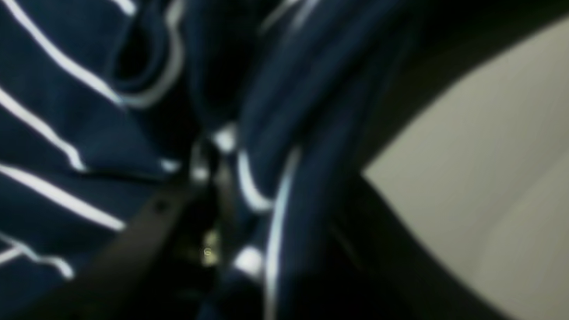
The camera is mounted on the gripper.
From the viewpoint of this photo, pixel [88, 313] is 5.6 centimetres away.
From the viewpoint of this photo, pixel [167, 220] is 7.9 centimetres away.
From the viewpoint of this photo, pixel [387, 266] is 6.8 centimetres away.
